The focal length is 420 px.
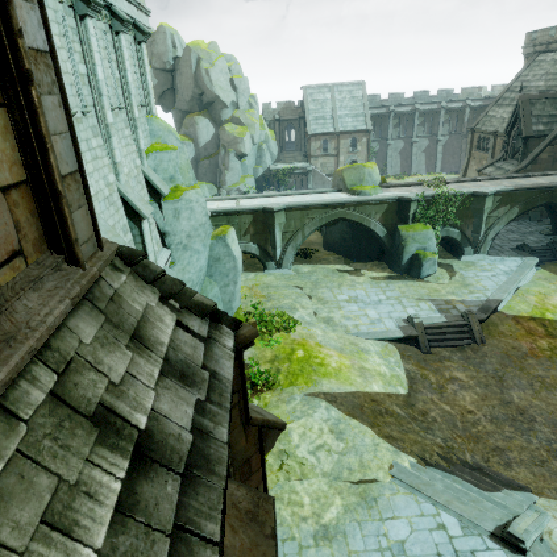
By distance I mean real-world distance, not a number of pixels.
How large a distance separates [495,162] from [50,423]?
45.6 meters

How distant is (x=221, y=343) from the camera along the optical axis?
4748 millimetres

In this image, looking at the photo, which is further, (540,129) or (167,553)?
(540,129)

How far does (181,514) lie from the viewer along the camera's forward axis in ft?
8.78

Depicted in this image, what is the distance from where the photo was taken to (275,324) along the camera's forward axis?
22342mm

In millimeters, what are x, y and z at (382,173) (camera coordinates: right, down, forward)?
(15650, -15933, 65228)

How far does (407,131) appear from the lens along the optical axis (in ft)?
209

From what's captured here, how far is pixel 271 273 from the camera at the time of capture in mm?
30759

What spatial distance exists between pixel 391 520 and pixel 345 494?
1.58 metres

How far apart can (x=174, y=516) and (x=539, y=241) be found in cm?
3793

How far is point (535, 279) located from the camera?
29.8 m

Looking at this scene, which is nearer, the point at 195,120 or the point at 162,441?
the point at 162,441

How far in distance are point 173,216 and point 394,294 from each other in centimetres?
1576

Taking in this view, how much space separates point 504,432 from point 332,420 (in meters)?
7.31

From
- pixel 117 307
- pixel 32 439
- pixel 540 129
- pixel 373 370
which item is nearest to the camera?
pixel 32 439

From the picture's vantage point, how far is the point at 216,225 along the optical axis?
1160 inches

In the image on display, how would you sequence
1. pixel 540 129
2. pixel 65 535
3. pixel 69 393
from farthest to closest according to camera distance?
pixel 540 129, pixel 69 393, pixel 65 535

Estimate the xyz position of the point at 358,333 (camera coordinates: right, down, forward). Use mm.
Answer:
(4254, 2991, 22715)

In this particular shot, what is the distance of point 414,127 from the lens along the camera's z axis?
63059 mm

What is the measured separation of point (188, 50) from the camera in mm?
54833

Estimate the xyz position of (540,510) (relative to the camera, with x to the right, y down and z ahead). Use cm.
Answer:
(829, 738, 1354)

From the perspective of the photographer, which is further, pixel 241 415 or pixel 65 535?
pixel 241 415

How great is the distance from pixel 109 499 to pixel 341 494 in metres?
13.1
